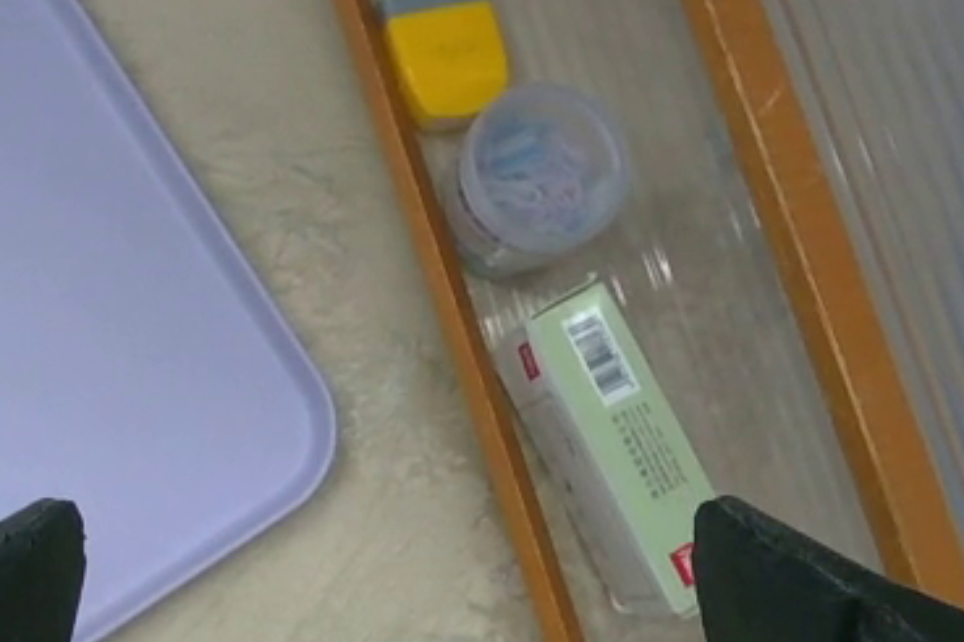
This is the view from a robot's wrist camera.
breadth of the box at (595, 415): 4.6 centimetres
